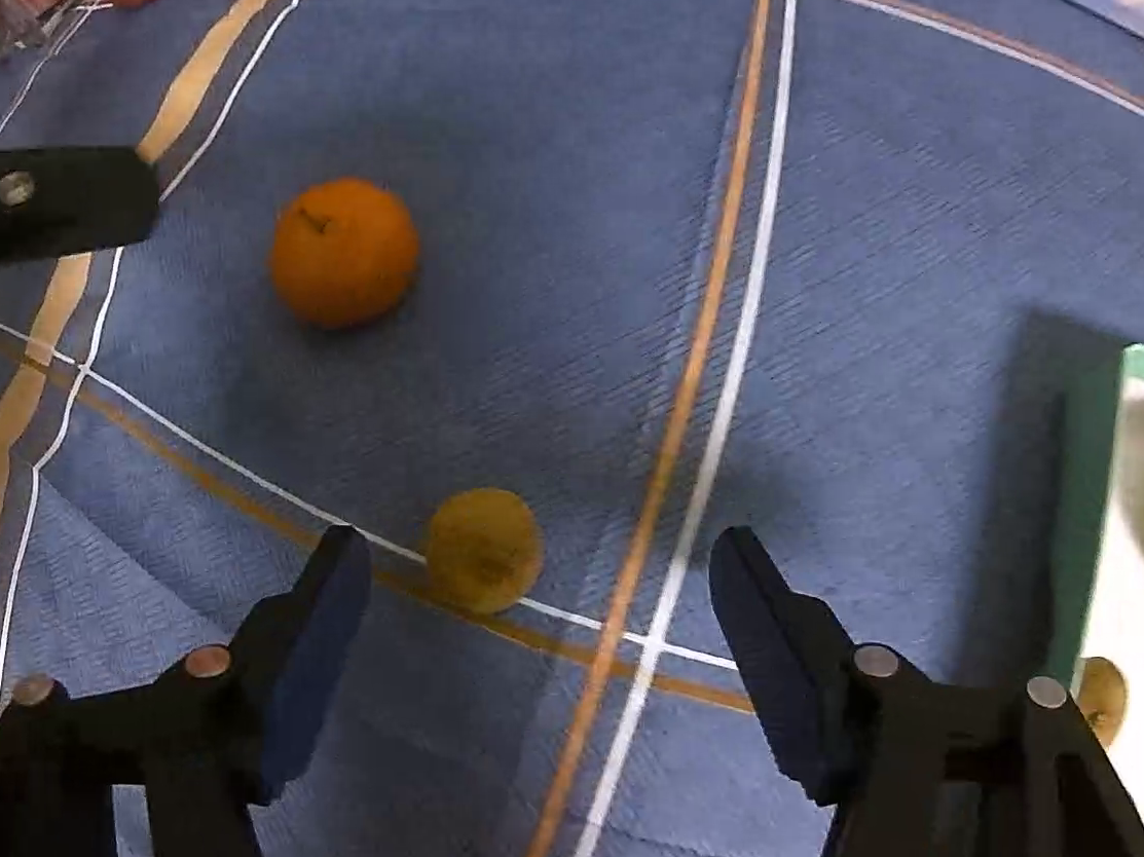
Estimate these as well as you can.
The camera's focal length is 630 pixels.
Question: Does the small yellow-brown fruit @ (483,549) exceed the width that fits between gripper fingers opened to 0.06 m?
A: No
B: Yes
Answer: A

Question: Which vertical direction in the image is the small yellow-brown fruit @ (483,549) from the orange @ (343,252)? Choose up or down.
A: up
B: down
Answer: B

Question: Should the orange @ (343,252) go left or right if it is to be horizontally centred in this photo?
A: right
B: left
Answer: A

